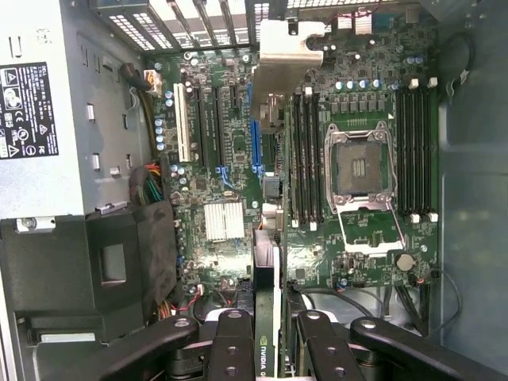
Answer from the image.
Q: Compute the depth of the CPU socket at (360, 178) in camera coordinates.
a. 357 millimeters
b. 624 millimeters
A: a
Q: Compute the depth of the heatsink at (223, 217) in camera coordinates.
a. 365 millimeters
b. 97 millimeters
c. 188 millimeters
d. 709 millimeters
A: a
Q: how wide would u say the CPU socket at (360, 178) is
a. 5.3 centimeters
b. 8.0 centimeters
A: b
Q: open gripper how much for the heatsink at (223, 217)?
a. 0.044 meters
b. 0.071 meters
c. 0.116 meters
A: a
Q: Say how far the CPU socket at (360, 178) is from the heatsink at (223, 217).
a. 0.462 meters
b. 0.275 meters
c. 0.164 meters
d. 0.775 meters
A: c
